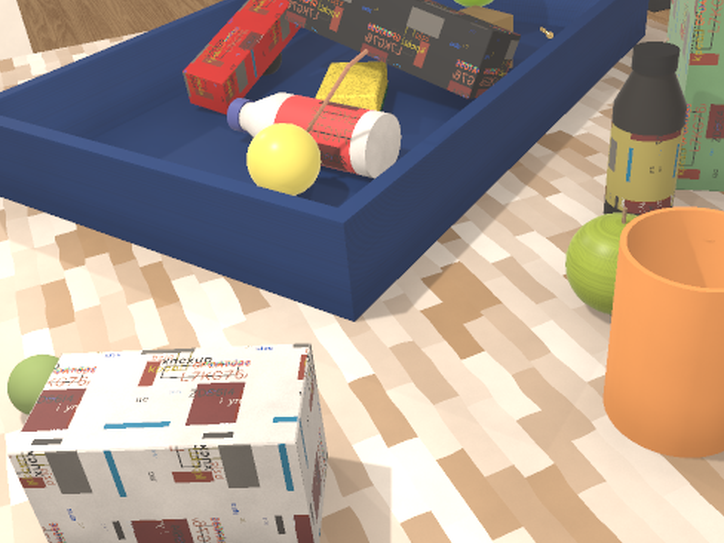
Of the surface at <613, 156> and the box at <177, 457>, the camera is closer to the box at <177, 457>.
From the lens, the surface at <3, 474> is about 43.8 centimeters away.
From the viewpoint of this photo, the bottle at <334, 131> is 65.0 centimeters away.
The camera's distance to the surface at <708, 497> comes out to 38.4 centimeters.
